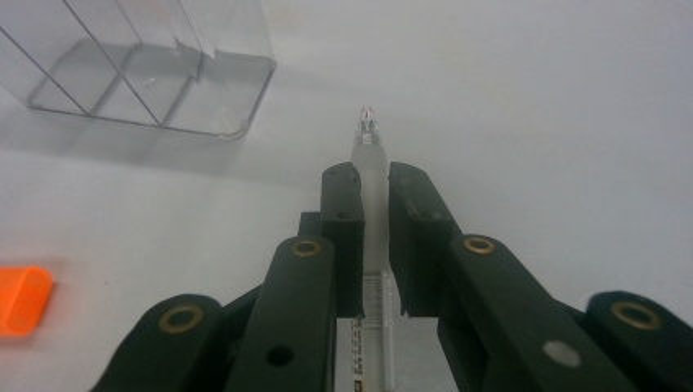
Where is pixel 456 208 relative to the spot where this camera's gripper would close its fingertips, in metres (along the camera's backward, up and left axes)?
(-0.040, 0.001, -0.039)

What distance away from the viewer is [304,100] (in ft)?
0.609

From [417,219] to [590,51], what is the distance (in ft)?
0.622

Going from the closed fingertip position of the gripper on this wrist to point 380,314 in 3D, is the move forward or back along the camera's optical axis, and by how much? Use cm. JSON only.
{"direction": "back", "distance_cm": 1.8}

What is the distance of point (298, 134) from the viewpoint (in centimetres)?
17.5

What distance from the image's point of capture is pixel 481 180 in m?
0.159

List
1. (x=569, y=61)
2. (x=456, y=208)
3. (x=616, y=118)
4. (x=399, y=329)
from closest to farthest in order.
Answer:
(x=399, y=329) < (x=456, y=208) < (x=616, y=118) < (x=569, y=61)

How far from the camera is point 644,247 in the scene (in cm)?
14.1

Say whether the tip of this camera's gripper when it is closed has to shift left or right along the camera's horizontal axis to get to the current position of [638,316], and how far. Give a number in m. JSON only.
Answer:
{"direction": "right", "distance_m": 0.039}

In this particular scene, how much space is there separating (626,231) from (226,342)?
0.525 ft

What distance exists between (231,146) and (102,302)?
8.4 centimetres

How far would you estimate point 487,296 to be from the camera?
59 mm

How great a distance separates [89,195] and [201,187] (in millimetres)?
52

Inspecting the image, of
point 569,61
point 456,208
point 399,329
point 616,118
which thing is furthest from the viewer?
point 569,61

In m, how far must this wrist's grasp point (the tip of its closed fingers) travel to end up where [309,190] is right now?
0.054

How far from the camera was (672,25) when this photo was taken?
204mm

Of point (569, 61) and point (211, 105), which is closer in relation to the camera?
point (211, 105)

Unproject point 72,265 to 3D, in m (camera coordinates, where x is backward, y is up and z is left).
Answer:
(-0.145, -0.029, 0.112)

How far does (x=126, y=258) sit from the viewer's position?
0.146m

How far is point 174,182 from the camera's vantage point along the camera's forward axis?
0.536 feet

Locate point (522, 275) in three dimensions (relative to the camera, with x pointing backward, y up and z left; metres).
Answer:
(-0.064, -0.014, -0.032)

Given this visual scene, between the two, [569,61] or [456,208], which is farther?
[569,61]

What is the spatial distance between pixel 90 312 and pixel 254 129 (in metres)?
0.103

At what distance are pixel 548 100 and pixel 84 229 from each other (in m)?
0.228

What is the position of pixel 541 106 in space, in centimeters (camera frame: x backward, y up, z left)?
(-17.8, 4.5, -9.9)

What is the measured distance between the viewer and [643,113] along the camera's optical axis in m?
0.174
